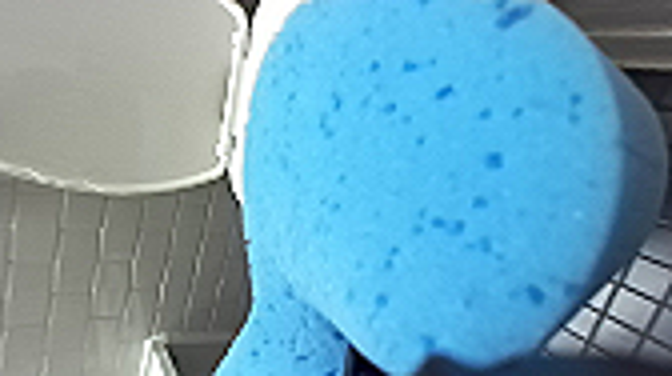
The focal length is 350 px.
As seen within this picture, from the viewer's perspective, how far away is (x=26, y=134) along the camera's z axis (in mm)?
499

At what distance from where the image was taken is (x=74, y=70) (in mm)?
509

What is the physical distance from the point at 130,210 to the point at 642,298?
970mm

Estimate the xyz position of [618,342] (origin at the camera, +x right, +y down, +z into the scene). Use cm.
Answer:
(42.7, 22.1, 50.7)

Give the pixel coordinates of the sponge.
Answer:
[430, 170]

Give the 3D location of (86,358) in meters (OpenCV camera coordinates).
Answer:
(-0.608, 0.422, 0.877)

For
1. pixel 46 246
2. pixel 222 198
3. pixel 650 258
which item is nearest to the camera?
pixel 650 258

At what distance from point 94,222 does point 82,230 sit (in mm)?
29

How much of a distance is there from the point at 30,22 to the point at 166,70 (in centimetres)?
17.5

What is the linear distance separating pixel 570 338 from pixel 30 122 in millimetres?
885

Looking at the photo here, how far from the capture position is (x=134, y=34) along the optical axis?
542mm

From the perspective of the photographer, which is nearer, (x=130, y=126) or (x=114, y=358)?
(x=130, y=126)

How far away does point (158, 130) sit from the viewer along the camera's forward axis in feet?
1.889

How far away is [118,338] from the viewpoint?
0.907 metres

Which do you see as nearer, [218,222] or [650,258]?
[650,258]

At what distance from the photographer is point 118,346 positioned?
914mm

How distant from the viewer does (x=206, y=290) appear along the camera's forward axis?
1.011 metres

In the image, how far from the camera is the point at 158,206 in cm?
85.0
